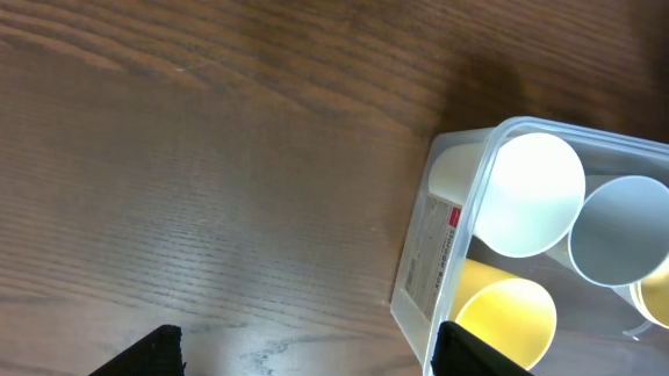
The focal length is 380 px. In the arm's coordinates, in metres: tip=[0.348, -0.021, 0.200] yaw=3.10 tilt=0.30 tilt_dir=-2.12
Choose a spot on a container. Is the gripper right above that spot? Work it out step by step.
Container: at (603, 364)
Going straight down, the gripper lands at: (258, 202)
Offset right in the picture ≈ 0.349 m
Offset up in the picture ≈ -0.173 m
Picture right, in the arm's axes = (cos(yaw), sin(yaw)) = (cos(3.10), sin(3.10)) = (-0.999, 0.042)
Picture up, in the arm's axes = (-sin(yaw), cos(yaw)) = (-0.042, -0.999)
Move = offset right · picture right + offset up · picture up = 0.349 · (-0.999, 0.042) + (-0.173) · (-0.042, -0.999) = (-0.341, 0.187) m
Goal = tip + move = (0.348, -0.021) + (-0.341, 0.187) = (0.007, 0.166) m
Length of the move = √((-0.341)² + 0.187²) = 0.389 m
Lined up (within 0.02 m)? 0.389 ≥ 0.02, so no
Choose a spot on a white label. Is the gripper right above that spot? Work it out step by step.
White label: at (434, 231)
Going straight down, the gripper lands at: (258, 202)
Offset right in the picture ≈ 0.120 m
Offset up in the picture ≈ -0.013 m
Picture right, in the arm's axes = (cos(yaw), sin(yaw)) = (cos(3.10), sin(3.10)) = (-0.999, 0.042)
Picture up, in the arm's axes = (-sin(yaw), cos(yaw)) = (-0.042, -0.999)
Move = offset right · picture right + offset up · picture up = 0.120 · (-0.999, 0.042) + (-0.013) · (-0.042, -0.999) = (-0.119, 0.018) m
Goal = tip + move = (0.348, -0.021) + (-0.119, 0.018) = (0.229, -0.003) m
Length of the move = √((-0.119)² + 0.018²) = 0.120 m
Lined up (within 0.02 m)? 0.120 ≥ 0.02, so no
